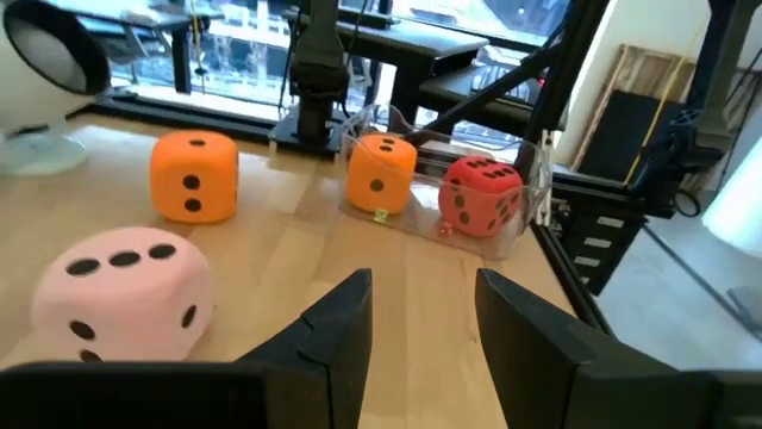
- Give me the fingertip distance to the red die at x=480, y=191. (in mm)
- 384 millimetres.
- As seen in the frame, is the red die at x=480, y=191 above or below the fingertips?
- In the frame, the red die at x=480, y=191 is above the fingertips.
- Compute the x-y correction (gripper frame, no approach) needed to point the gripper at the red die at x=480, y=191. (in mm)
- The in-plane displacement from the gripper axis to the red die at x=480, y=191 amounts to 107 millimetres right and 74 millimetres down.
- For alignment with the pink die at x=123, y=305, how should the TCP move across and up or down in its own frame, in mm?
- It's 165 millimetres left and 70 millimetres down in the gripper's frame.
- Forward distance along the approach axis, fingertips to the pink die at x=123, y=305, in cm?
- 9.7 centimetres more.
